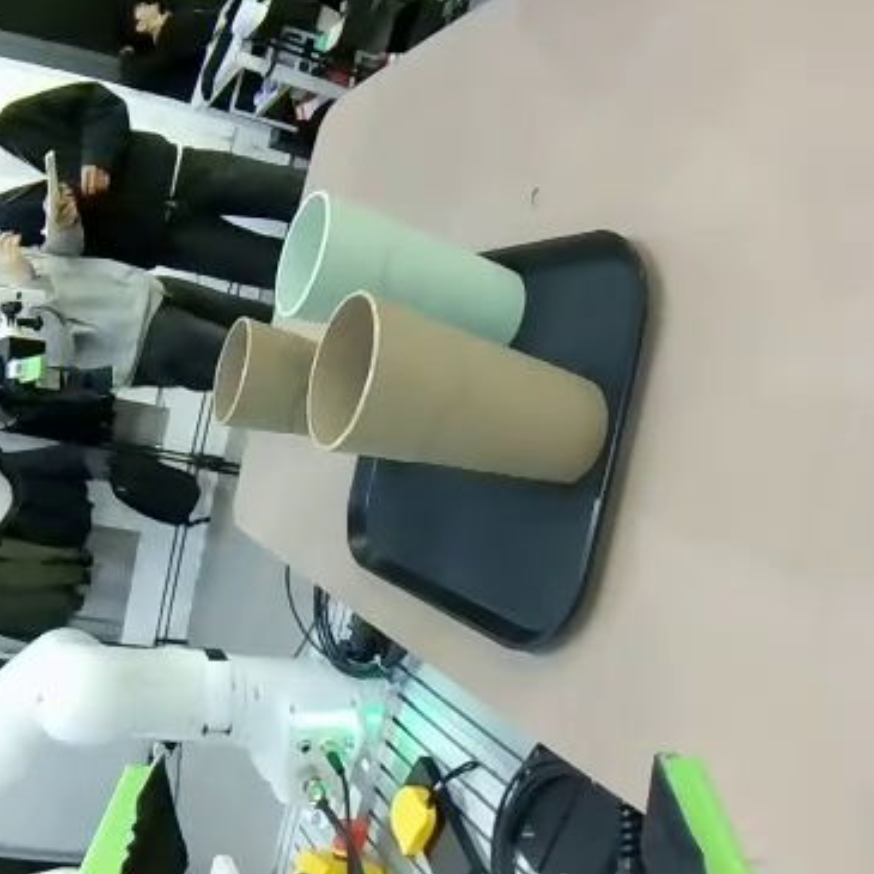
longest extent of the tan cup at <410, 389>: 17 cm
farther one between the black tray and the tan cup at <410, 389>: the black tray
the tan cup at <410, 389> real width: 7 cm
